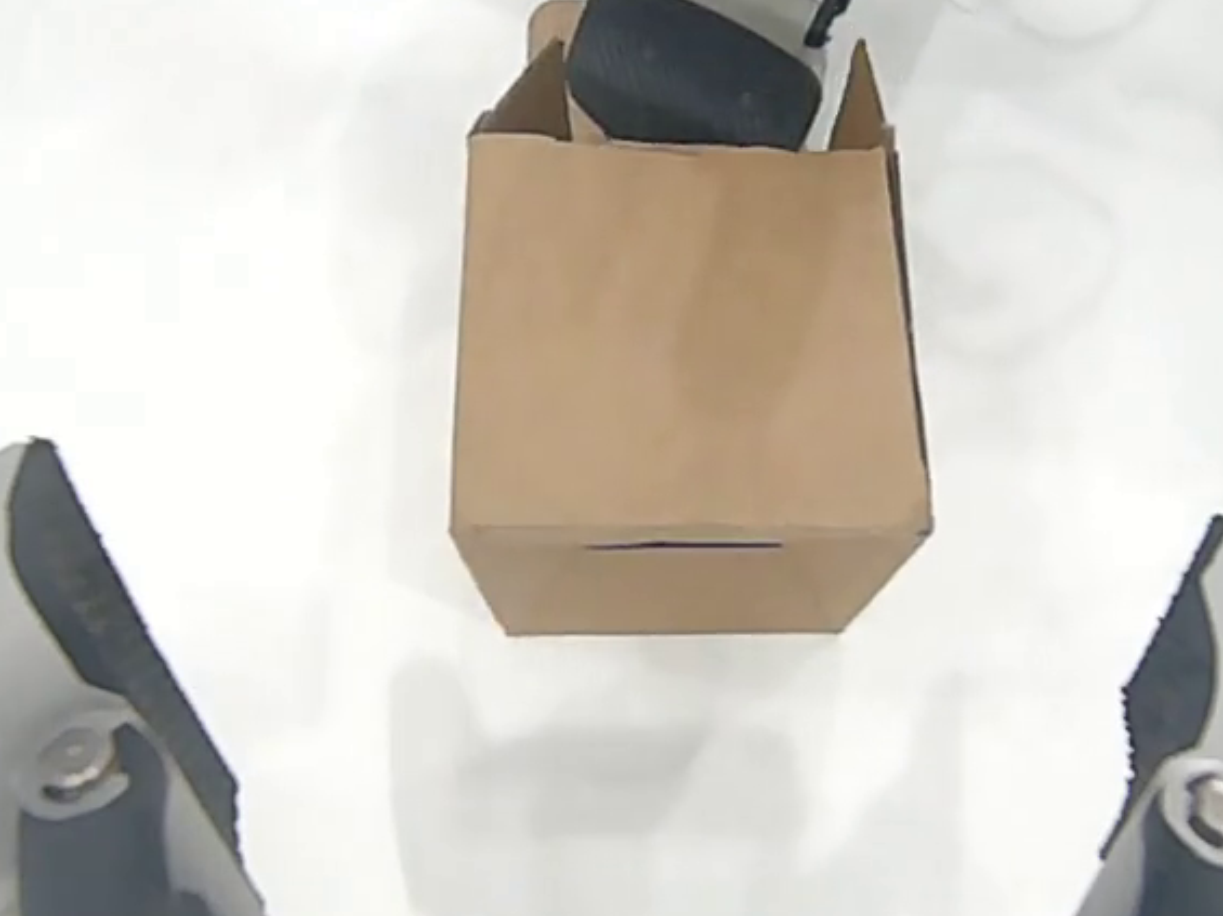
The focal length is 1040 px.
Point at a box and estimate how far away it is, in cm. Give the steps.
Location: (691, 425)
Edges: (459, 318), (910, 318)
Apparent size = 910 - 459 = 451 px
Physical size ≈ 8.2 cm
Distance = focal length · physical size / apparent size = 1040 · 8.2 / 451 = 18.9 cm
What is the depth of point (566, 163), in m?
0.198
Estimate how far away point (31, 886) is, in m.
0.071
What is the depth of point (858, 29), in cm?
31.5
